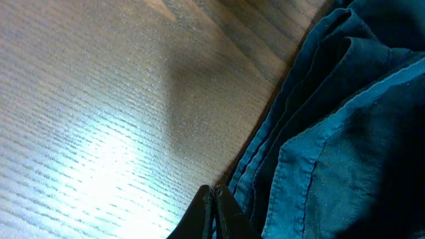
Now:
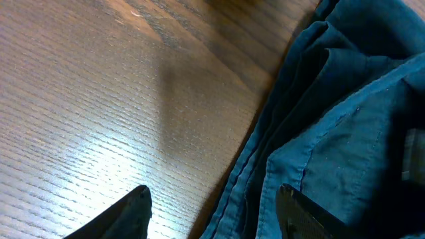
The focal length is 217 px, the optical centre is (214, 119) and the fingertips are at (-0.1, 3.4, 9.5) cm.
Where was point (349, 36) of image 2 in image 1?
[371, 25]
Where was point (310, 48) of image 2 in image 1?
[329, 37]
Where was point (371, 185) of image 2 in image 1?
[382, 181]
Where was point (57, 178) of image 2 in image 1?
[63, 157]
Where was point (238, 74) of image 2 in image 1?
[252, 60]
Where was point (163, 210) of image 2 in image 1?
[168, 195]
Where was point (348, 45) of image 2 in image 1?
[370, 35]
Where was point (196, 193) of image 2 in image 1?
[203, 180]
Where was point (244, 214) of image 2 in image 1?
[251, 203]
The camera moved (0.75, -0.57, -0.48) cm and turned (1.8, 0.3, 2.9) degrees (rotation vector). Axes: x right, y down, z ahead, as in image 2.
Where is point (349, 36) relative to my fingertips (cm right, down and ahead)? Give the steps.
Match in image 1: (371, 25)
Lens distortion: small
With the camera's turn undone = (371, 25) rotated by (-1.8, -0.3, -2.9) degrees = (362, 26)
Disparity in x = 362 - 349 = 13 px
Pixels from centre = 362 - 214 = 148 px
Depth = (focal length × move right - pixels from centre × move ahead) / disparity = (217 × 0.75 - 148 × (-0.48)) / 13 = (162.75 - (-71.04)) / 13 = 233.79 / 13 = 18.0 cm
Right of the camera ≈ 11.4 cm
Down from the camera ≈ -7.0 cm
Offset = (right, down, depth) - fingertips = (11.4, -7.0, 18.0) - (-0.1, 3.4, 9.5) = (11.5, -10.4, 8.5) cm
Between the fingers? no
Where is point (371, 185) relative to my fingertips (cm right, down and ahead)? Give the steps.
Match in image 1: (382, 181)
Lens distortion: small
With the camera's turn undone = (382, 181) rotated by (-1.8, -0.3, -2.9) degrees = (385, 180)
Disparity in x = 385 - 371 = 14 px
Pixels from centre = 385 - 214 = 171 px
Depth = (focal length × move right - pixels from centre × move ahead) / disparity = (217 × 0.75 - 171 × (-0.48)) / 14 = (162.75 - (-82.08)) / 14 = 244.83 / 14 = 17.5 cm
Right of the camera ≈ 12.9 cm
Down from the camera ≈ 5.4 cm
Offset = (right, down, depth) - fingertips = (12.9, 5.4, 17.5) - (-0.1, 3.4, 9.5) = (13.0, 2.0, 8.0) cm
Between the fingers? no
